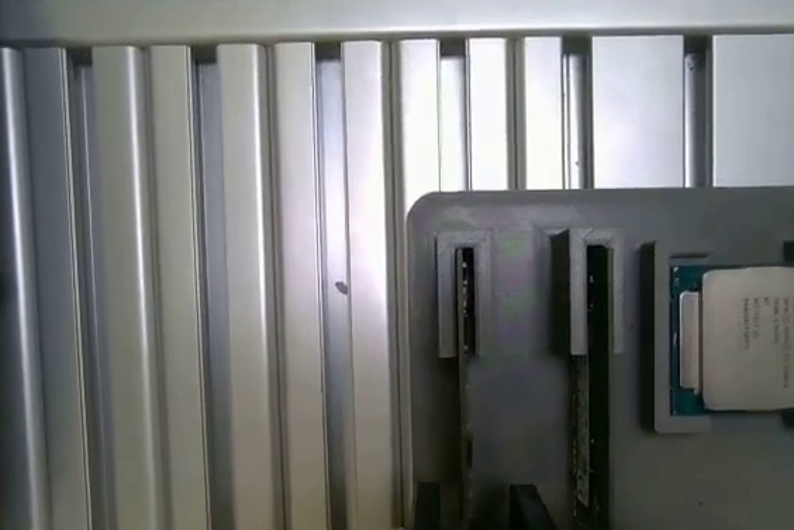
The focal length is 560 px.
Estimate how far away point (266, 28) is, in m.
0.180
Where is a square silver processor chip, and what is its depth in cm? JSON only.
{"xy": [762, 313], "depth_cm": 16.1}
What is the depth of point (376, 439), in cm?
18.9
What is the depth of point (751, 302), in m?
0.161
